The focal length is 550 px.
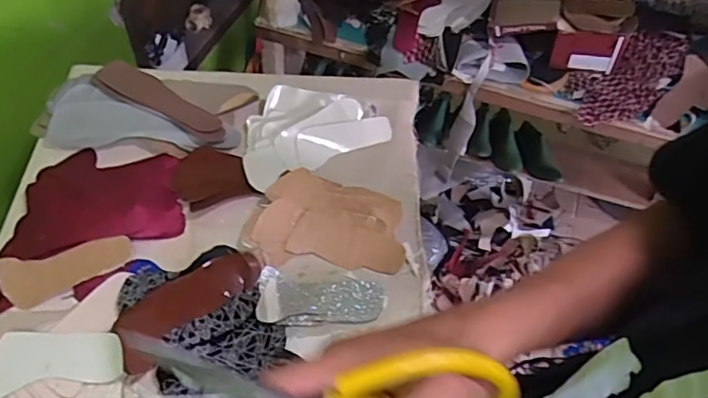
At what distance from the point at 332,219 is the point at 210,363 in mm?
257

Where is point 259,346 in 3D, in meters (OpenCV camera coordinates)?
(-0.119, 0.187, 0.697)

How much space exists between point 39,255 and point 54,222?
0.052 metres

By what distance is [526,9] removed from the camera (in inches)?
47.77

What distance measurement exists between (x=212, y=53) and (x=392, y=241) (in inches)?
41.30

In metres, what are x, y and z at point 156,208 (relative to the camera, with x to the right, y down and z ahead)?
(-0.287, 0.014, 0.796)

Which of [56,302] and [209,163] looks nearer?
[56,302]

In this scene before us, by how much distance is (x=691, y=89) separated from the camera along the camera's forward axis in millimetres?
1164

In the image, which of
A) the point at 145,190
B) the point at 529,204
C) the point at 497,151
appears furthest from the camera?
the point at 529,204

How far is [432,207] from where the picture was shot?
1.772 metres

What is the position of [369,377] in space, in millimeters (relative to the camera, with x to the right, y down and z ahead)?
(7, 86, 266)

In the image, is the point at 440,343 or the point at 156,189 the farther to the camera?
the point at 156,189

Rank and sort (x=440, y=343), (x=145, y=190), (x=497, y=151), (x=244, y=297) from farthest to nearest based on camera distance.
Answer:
1. (x=497, y=151)
2. (x=145, y=190)
3. (x=244, y=297)
4. (x=440, y=343)

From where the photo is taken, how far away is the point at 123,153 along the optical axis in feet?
2.831

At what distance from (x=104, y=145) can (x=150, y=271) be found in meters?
0.237

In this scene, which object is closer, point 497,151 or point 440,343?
point 440,343

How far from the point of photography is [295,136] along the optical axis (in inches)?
34.24

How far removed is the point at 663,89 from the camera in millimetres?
1169

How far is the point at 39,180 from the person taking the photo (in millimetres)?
805

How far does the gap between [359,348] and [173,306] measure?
1.531 ft

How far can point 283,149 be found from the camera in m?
0.869

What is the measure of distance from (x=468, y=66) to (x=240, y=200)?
0.625m

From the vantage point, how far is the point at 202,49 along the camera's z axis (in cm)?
168.2
